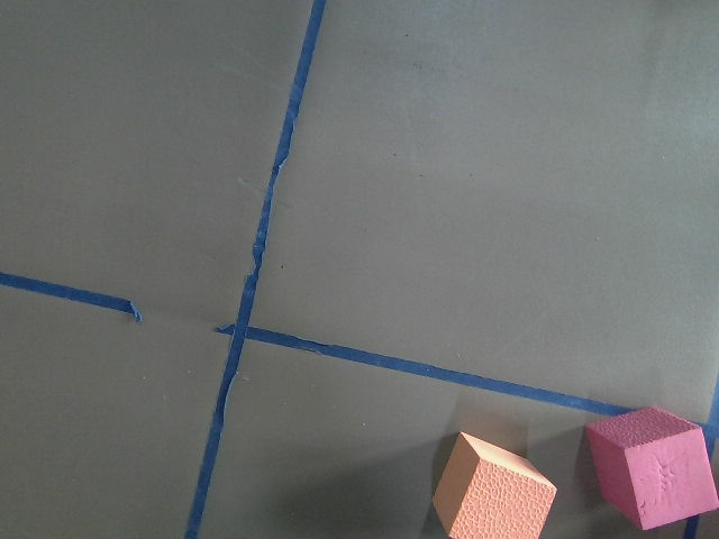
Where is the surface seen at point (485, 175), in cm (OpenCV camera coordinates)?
(10.2, -7.5, 42.5)

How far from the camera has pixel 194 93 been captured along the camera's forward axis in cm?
41.6

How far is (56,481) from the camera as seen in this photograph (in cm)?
40.7

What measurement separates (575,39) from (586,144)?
87mm

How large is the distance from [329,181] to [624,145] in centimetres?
24.6

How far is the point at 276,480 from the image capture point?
414 millimetres

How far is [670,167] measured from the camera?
43.2 centimetres

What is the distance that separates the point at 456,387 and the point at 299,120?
251mm

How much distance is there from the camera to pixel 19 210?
1.341 ft

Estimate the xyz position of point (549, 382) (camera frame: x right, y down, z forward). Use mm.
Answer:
(155, 94, 425)

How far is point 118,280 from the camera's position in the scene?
411 mm

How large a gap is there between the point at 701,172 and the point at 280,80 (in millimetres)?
358

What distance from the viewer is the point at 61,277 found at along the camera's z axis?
410 mm

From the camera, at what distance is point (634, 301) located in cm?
43.0

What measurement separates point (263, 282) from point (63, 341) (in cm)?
16.3

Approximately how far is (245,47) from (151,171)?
0.12 metres

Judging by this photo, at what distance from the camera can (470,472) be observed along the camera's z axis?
0.37 m

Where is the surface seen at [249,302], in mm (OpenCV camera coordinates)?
(-89, 28, 416)
